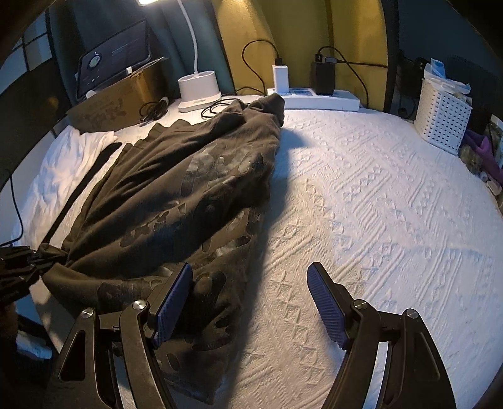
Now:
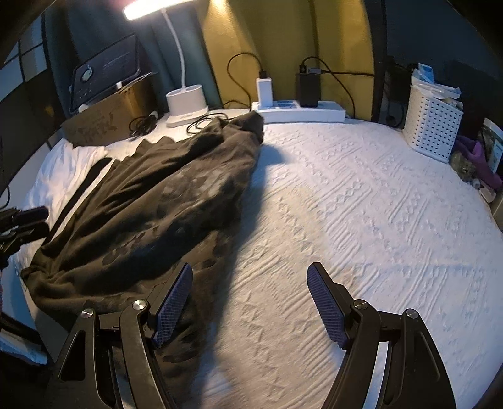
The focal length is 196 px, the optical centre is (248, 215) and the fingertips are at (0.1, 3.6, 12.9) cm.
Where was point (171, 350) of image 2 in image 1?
[204, 337]
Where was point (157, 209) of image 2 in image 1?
[181, 187]
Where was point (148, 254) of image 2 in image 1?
[174, 233]
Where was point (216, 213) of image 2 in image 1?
[247, 190]
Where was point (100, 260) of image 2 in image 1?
[117, 243]
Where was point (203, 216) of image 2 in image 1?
[234, 193]
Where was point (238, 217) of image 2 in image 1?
[268, 196]
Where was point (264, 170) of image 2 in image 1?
[287, 152]
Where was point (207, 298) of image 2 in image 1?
[242, 277]
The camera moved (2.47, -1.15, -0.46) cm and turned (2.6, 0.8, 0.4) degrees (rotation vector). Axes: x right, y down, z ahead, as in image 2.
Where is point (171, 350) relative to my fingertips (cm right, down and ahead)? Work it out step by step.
Same point in image 1: (204, 337)
Lens distortion: too large to triangulate
Depth: about 10.6 cm
Right of the camera: about -5.5 cm
Down from the camera: about 9.6 cm
From the fingertips = (right, down, depth) - fingertips = (-5.5, 9.6, 10.6) - (0.1, 3.6, 12.9) = (-5.6, 6.0, -2.3) cm
Between the fingers? no
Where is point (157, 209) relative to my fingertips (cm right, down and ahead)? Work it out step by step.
Same point in image 1: (181, 187)
Lens distortion: too large to triangulate
Depth: about 17.1 cm
Right of the camera: about -8.7 cm
Down from the camera: about -0.6 cm
From the fingertips = (right, down, depth) - fingertips = (-8.7, -0.6, 17.1) - (0.1, 3.6, 12.9) = (-8.8, -4.2, 4.2) cm
Between the fingers? no
